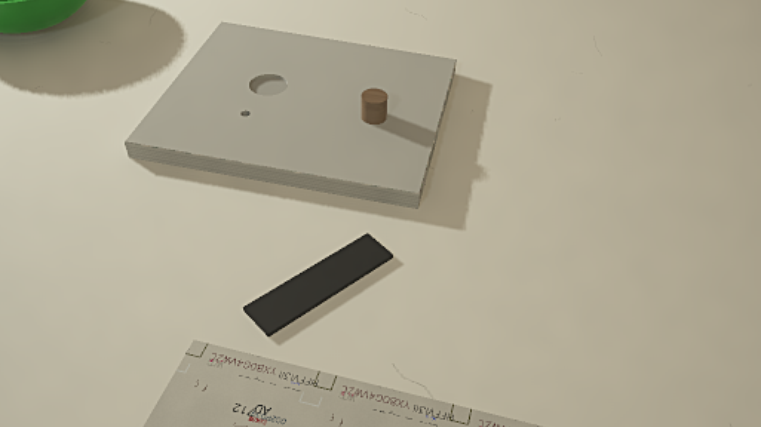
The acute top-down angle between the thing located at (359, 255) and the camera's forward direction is 47°.
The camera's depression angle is 44°.
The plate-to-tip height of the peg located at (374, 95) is 0.7 inches.
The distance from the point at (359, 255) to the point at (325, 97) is 5.9 inches.
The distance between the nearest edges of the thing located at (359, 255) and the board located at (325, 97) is 1.3 inches.
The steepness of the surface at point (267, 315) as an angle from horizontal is 0°.
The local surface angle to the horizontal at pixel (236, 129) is 0°.
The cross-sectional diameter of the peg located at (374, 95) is 0.7 inches.
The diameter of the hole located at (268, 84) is 1.1 inches.
